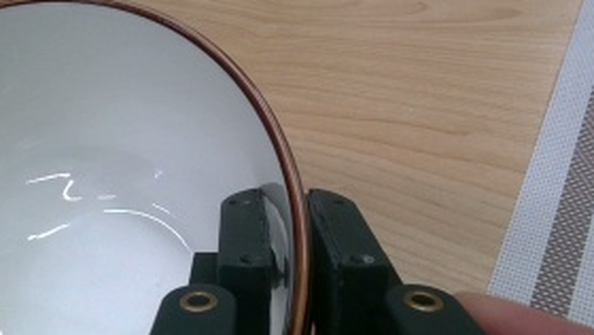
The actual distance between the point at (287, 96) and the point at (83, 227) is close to 14 cm.
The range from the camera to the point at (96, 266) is 17 cm.
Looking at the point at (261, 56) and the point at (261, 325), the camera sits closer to the point at (261, 325).
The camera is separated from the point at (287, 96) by 27 cm.
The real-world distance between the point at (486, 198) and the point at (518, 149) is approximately 3 cm.
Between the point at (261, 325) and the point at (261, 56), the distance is 24 cm.
